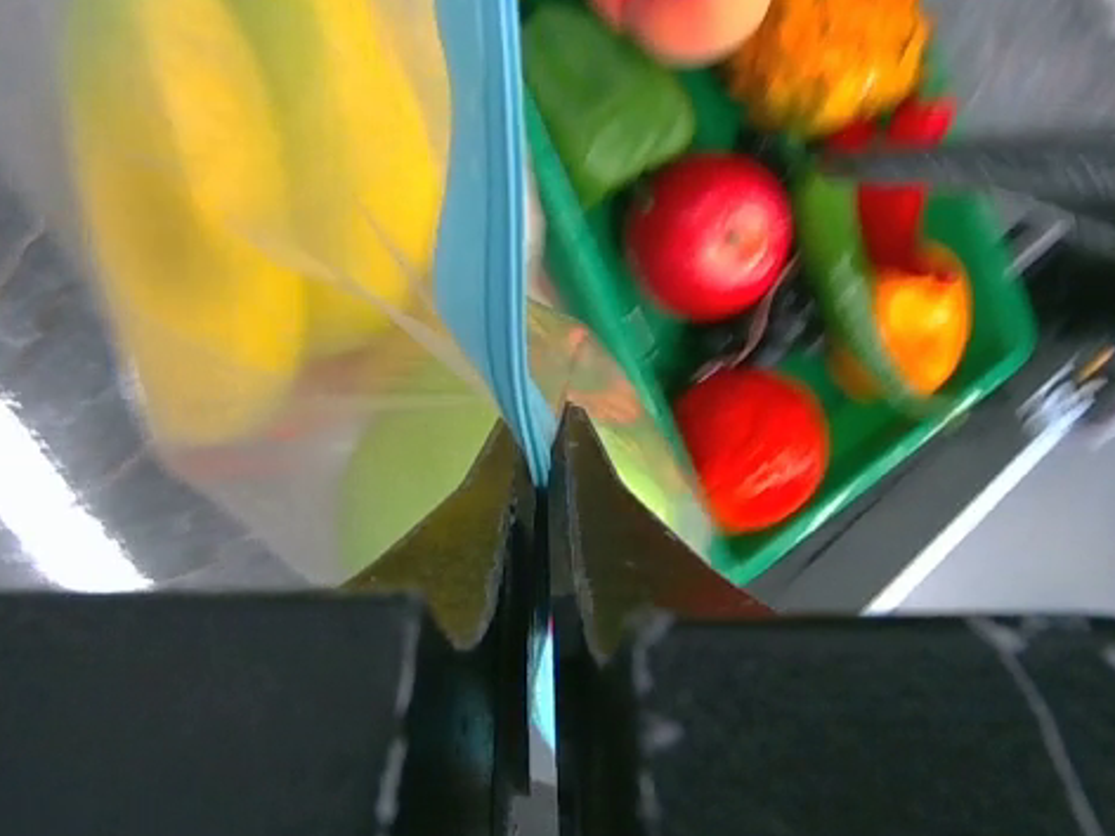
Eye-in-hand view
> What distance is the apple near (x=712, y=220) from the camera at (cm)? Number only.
41.8
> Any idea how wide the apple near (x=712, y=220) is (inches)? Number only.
3.1
